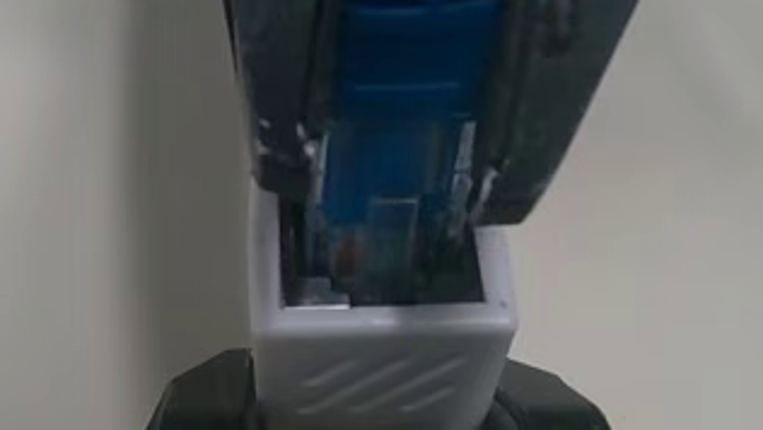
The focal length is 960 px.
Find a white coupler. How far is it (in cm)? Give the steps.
Pixel: (380, 373)
Edge pixels: (254, 359), (505, 359)
Span in the image = 505 - 254 = 251 px
True span ≈ 1.9 cm
Depth = focal length · true span / span in the image = 960 · 1.9 / 251 = 7.3 cm
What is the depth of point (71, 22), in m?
0.14
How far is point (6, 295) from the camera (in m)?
0.11
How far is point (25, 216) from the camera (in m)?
0.12
